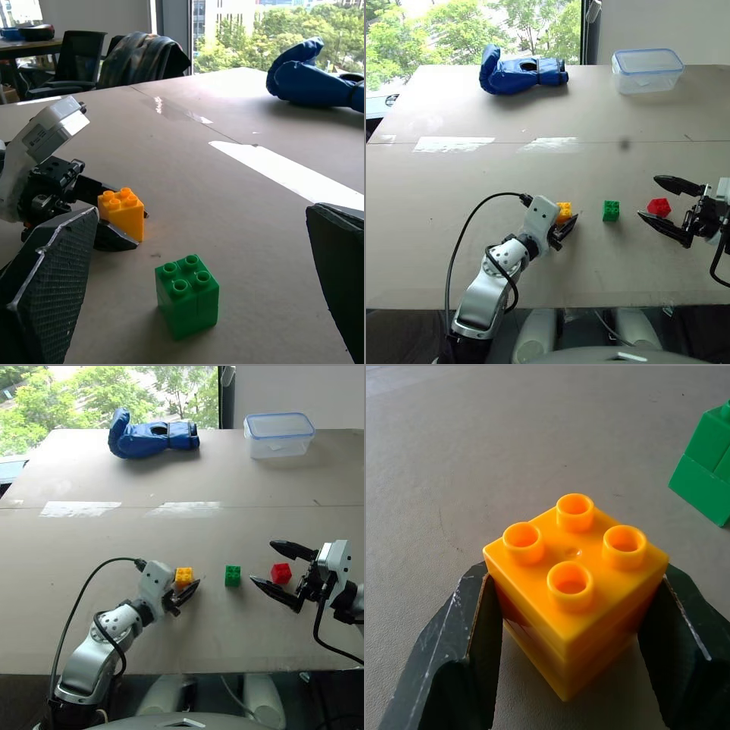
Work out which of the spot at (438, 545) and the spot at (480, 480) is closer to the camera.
The spot at (438, 545) sits closer.
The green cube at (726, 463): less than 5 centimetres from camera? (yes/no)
No.
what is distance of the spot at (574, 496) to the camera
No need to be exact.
The depth is 8 centimetres.
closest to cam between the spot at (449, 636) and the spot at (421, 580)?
The closer one is the spot at (449, 636).
